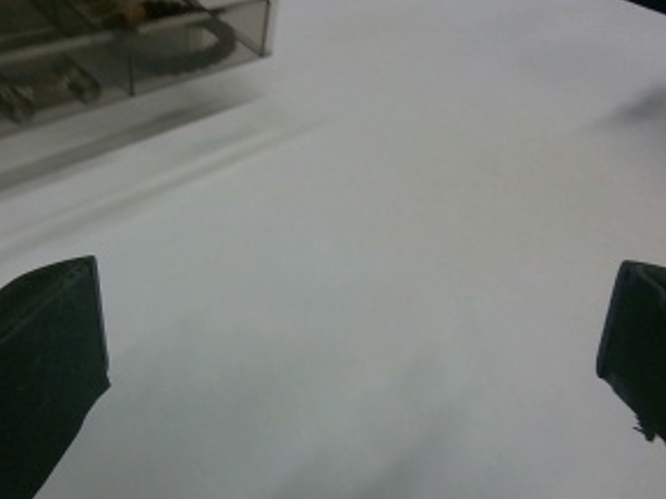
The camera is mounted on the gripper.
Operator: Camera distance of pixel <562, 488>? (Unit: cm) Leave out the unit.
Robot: 16.6
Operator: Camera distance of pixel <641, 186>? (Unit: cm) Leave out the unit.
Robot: 29.8
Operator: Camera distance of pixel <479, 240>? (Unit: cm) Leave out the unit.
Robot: 24.2
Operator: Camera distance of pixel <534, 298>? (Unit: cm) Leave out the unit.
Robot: 22.3
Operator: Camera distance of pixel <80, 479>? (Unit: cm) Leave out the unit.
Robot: 14.0
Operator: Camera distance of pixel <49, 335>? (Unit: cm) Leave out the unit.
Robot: 7.0
